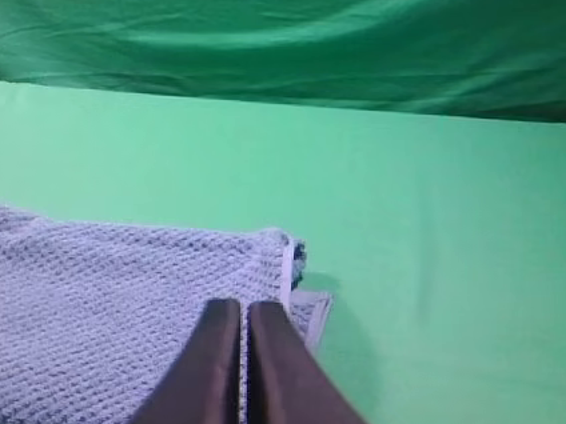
the folded towel near (15, 302) depth from viewpoint: 0.56 m
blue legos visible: No
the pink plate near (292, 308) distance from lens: Not in the image
